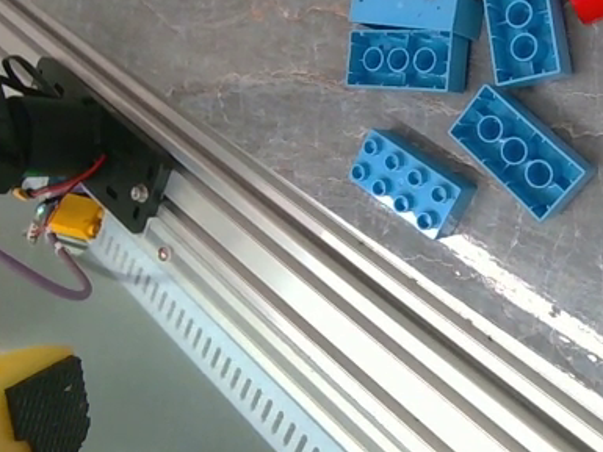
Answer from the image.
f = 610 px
**Question:** If you faced the camera, which of your ears, right or left, would be farther from the legos?
[A] left
[B] right
**Answer:** [B] right

**Question:** Would a gripper nudging the legos straight to the image's vertical midline push it right or left?
[A] left
[B] right
**Answer:** [A] left

